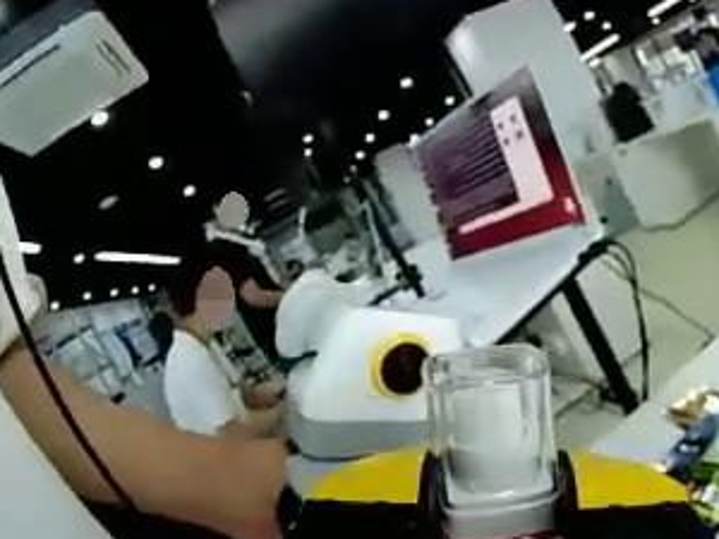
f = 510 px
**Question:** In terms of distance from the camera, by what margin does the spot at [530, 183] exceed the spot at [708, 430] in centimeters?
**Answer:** 26 centimeters.

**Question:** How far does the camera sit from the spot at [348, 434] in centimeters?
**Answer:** 20 centimeters.

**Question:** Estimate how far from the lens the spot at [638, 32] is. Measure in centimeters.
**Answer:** 409 centimeters.

